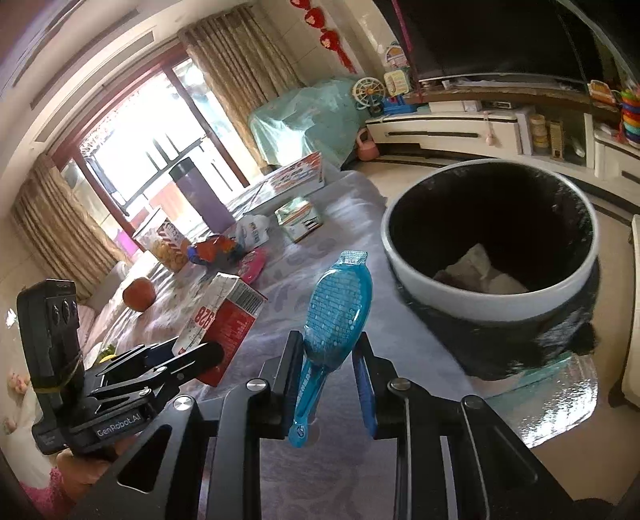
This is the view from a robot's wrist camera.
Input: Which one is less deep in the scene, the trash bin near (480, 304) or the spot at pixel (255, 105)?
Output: trash bin near (480, 304)
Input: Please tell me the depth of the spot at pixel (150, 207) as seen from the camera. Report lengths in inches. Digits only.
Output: 100.3
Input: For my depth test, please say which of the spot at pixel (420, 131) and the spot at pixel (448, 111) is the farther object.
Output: spot at pixel (420, 131)
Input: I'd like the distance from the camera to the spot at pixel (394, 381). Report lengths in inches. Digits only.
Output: 3.1
